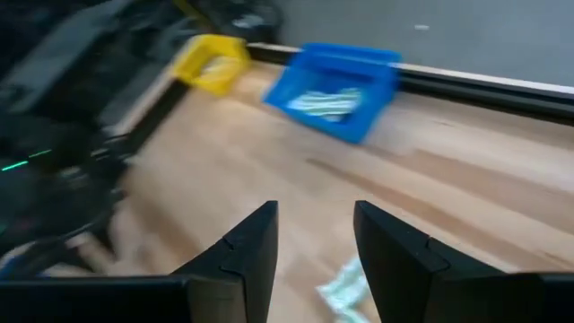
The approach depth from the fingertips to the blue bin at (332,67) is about 352 mm.
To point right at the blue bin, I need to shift 47 mm to the right and 35 mm up.
